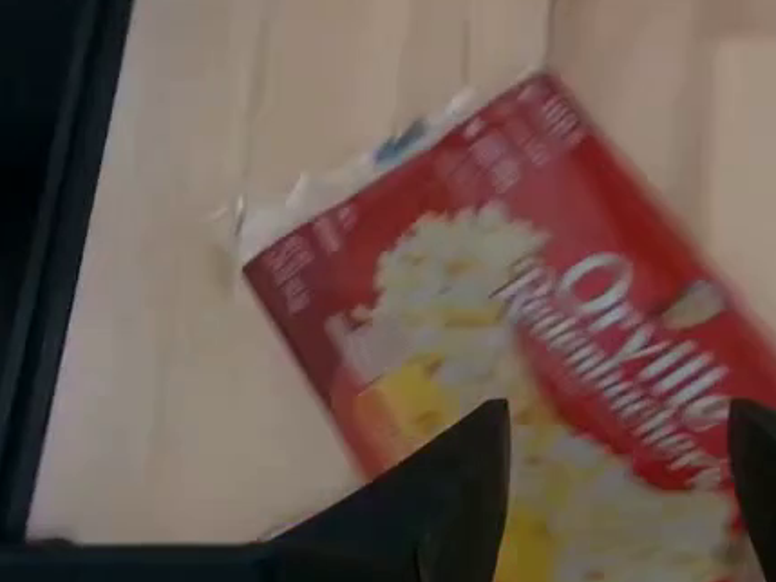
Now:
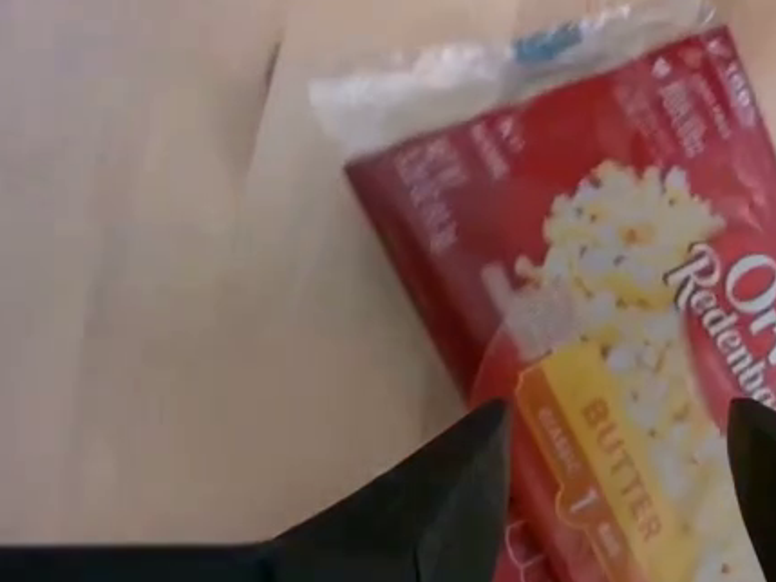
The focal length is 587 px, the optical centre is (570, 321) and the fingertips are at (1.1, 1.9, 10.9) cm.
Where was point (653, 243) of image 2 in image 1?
[476, 269]
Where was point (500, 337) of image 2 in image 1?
[341, 370]
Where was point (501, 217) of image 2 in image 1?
[340, 279]
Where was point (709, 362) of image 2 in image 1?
[549, 364]
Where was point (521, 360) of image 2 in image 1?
[359, 386]
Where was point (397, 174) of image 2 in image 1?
[265, 268]
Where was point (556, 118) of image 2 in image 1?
[382, 195]
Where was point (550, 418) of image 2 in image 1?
[386, 432]
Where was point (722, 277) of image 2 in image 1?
[555, 284]
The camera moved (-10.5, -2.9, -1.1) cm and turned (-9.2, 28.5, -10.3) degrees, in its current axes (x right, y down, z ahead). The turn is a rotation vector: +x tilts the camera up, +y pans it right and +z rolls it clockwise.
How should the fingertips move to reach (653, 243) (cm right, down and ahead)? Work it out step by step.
Match in image 1: (476, 269)
Lens distortion: small
Corrected for the turn = (476, 269) rotated by (9.2, -28.5, 10.3) degrees = (135, 93)
Parallax in x = 135 − 653 = -518 px
Pixels from centre = 135 − 570 = -435 px
Depth = (focal length × move right − pixels from centre × move ahead) ÷ parallax = (587 × (-10.5) − (-435) × (-1.1)) ÷ (-518) = (-6163.5 − 478.5) ÷ (-518) = -6642 ÷ (-518) = 12.8 cm
Right of the camera = (x − centre x) × depth ÷ focal length = (653 − 570) × 12.8 ÷ 587 = 1.8 cm
Down from the camera = (y − centre y) × depth ÷ focal length = (243 − 321) × 12.8 ÷ 587 = -1.7 cm
Offset = (right, down, depth) − fingertips = (1.8, -1.7, 12.8) − (1.1, 1.9, 10.9) = (0.7, -3.6, 1.9) cm
Between the fingers? no
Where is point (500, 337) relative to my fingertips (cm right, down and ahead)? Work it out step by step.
Match in image 1: (341, 370)
Lens distortion: small
Corrected for the turn = (341, 370) rotated by (9.2, -28.5, 10.3) degrees = (-125, 179)
Parallax in x = -125 − 500 = -625 px
Pixels from centre = -125 − 570 = -695 px
Depth = (focal length × move right − pixels from centre × move ahead) ÷ parallax = (587 × (-10.5) − (-695) × (-1.1)) ÷ (-625) = (-6163.5 − 764.5) ÷ (-625) = -6928 ÷ (-625) = 11.1 cm
Right of the camera = (x − centre x) × depth ÷ focal length = (500 − 570) × 11.1 ÷ 587 = -1.3 cm
Down from the camera = (y − centre y) × depth ÷ focal length = (337 − 321) × 11.1 ÷ 587 = 0.3 cm
Offset = (right, down, depth) − fingertips = (-1.3, 0.3, 11.1) − (1.1, 1.9, 10.9) = (-2.4, -1.6, 0.2) cm
Between the fingers? maybe
